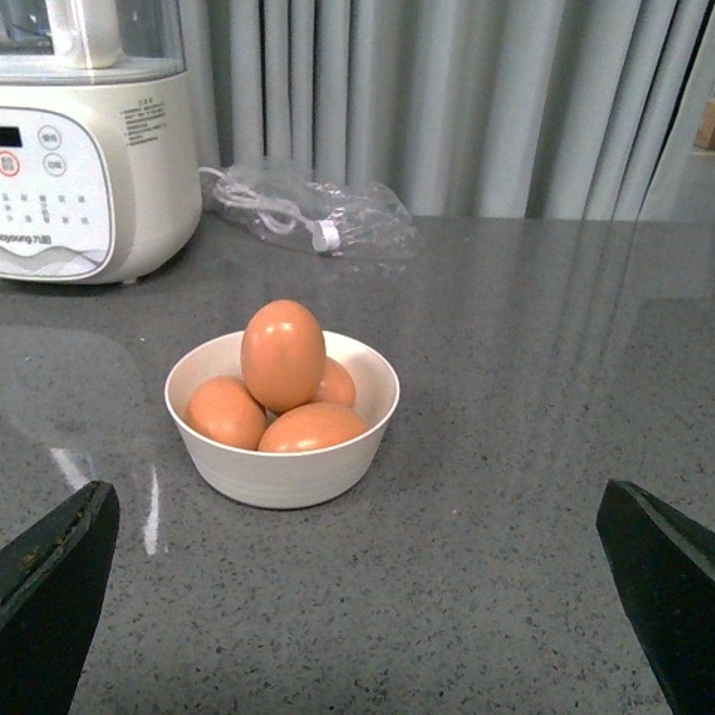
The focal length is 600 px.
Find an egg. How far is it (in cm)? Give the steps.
Location: (283, 341)
Endpoints: (283, 300), (283, 411)
Size in the image = 411 - 300 = 111 px
Physical size ≈ 5.6 cm
Depth = focal length × physical size / size in the image = 600 × 5.6 / 111 = 30.3 cm
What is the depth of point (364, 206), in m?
0.581
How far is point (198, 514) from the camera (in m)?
0.287
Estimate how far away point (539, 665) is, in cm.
22.1
